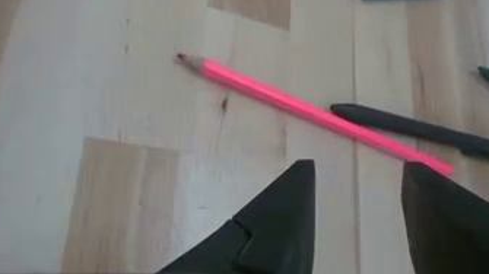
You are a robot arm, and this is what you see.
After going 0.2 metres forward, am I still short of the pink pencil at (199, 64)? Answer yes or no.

no

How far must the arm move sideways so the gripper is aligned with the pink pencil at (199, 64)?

0.064 metres to the left, roughly.

